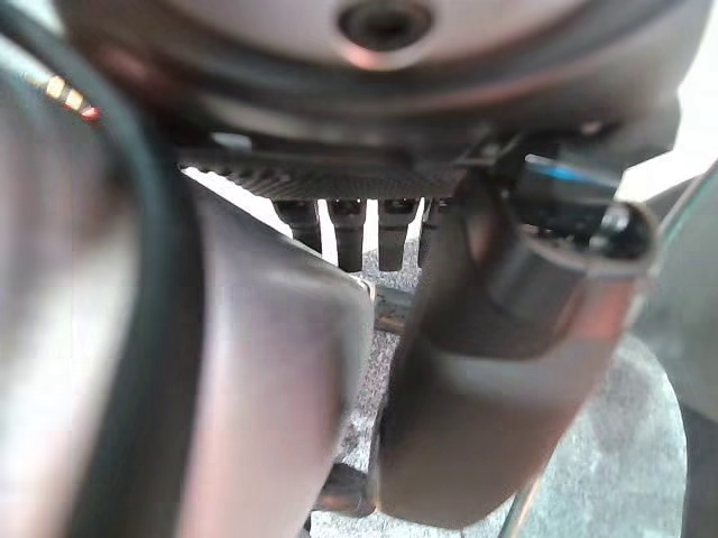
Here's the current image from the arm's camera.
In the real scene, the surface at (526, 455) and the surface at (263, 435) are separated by 5.6 centimetres, point to point.
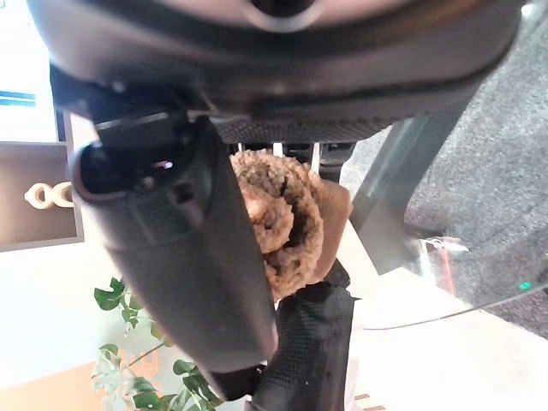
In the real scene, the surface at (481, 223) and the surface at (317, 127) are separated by 67.9 centimetres, point to point.
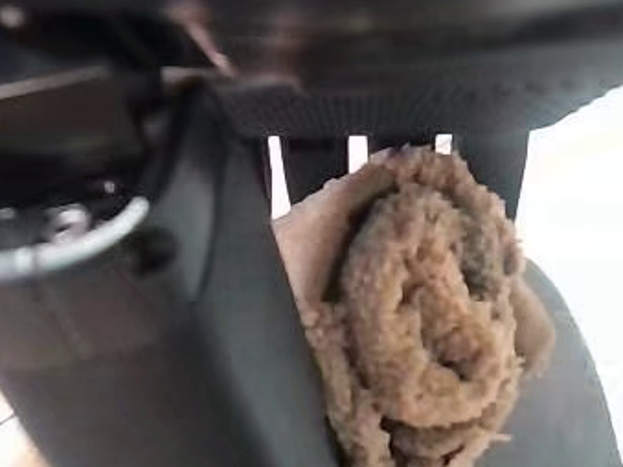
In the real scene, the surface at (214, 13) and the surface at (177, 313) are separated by 3.2 centimetres, point to point.
